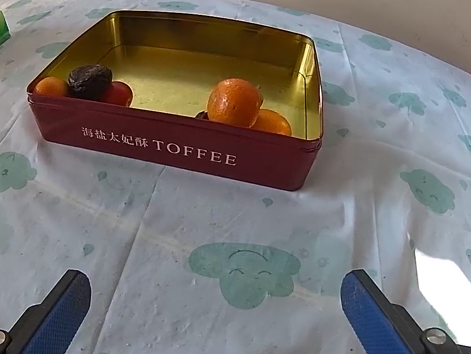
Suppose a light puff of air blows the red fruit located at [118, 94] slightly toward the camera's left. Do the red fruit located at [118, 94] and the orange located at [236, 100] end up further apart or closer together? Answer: Further apart
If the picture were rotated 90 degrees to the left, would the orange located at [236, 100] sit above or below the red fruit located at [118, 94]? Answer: Above
